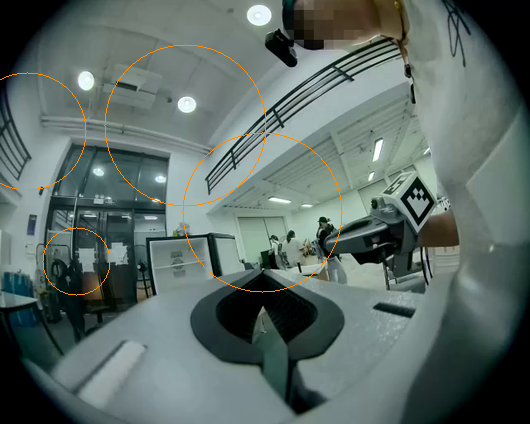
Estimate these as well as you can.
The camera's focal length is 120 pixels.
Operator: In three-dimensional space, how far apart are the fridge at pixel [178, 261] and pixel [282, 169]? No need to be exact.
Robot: Somewhere around 9 feet.
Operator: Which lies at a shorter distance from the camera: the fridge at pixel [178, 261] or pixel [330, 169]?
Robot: Closer: the fridge at pixel [178, 261]
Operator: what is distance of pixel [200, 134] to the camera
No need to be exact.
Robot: Looks like 13 feet.
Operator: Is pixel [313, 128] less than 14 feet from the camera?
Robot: yes
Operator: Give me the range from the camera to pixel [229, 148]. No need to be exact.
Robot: It's 11 feet away.
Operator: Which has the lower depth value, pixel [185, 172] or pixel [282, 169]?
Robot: Closer: pixel [282, 169]
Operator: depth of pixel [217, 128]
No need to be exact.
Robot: That's 13 feet.
